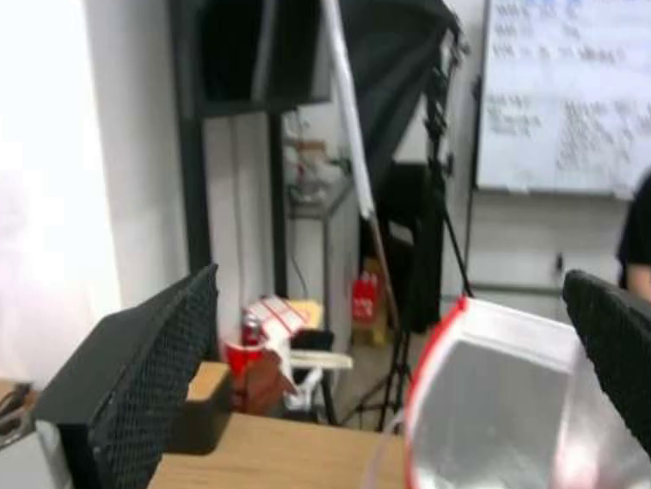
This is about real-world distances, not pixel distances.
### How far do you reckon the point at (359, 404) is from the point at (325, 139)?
About 1.20 m

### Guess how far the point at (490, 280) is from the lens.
About 2.70 m

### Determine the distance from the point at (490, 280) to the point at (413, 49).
About 1.82 m

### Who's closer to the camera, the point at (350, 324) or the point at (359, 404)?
The point at (359, 404)

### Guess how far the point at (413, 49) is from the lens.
About 1.21 m

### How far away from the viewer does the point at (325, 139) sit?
About 2.59 m

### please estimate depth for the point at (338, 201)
About 1.99 m

